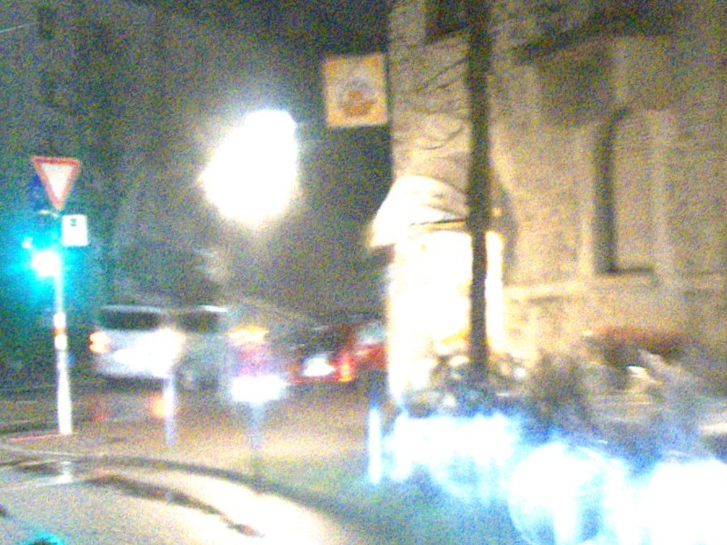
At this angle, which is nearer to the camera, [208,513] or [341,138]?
[208,513]

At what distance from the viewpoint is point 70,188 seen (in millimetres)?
21406

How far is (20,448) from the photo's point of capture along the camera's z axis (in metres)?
19.2

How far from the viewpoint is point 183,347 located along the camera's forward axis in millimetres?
34743

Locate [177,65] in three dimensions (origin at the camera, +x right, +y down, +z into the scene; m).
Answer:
(-9.27, -9.93, 73.40)

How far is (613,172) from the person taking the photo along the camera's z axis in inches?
698

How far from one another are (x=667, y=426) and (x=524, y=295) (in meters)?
11.5

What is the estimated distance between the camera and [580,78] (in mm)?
17810

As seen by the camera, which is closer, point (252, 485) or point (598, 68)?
point (252, 485)

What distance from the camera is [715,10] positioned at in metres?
15.7

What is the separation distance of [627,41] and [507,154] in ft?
11.7

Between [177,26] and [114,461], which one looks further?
[177,26]

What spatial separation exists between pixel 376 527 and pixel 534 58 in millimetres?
8234

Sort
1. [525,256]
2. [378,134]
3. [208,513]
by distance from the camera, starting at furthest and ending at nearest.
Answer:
[378,134], [525,256], [208,513]

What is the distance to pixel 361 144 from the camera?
21.8 metres

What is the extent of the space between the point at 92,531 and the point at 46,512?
153cm

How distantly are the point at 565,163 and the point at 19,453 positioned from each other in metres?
7.90

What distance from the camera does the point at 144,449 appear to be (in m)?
17.3

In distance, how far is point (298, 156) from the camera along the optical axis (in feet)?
194

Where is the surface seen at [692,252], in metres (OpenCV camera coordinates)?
(3.79, -0.23, 16.09)

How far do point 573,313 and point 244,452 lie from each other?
4532mm

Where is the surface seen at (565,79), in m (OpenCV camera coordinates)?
(2.55, -2.33, 17.82)

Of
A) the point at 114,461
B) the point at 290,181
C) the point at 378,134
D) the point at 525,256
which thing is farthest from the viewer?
the point at 290,181
